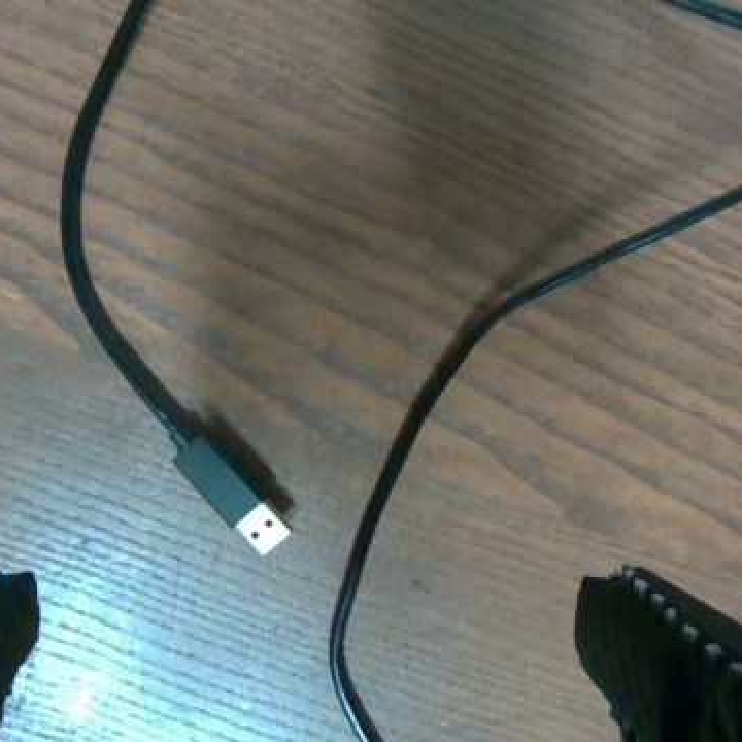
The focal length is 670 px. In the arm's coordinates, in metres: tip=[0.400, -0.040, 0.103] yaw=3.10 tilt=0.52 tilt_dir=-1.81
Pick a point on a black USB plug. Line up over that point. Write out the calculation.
Black USB plug: at (207, 464)
Going straight down, the gripper lands at: (270, 504)
Error right in the image ≈ -0.019 m
Error up in the image ≈ 0.012 m
Image right, in the arm's axes = (cos(yaw), sin(yaw)) = (cos(3.10), sin(3.10)) = (-0.999, 0.042)
Image up, in the arm's axes = (-sin(yaw), cos(yaw)) = (-0.042, -0.999)
Move = error right * image right + error up * image up = -0.019 * (-0.999, 0.042) + 0.012 * (-0.042, -0.999) = (0.018, -0.013) m
Target = tip + move = (0.400, -0.040) + (0.018, -0.013) = (0.418, -0.053) m
Distance to move = sqrt(0.018^2 + (-0.013)^2) = 0.022 m
Lined up before the move (within 0.02 m)? 0.022 >= 0.02, so no
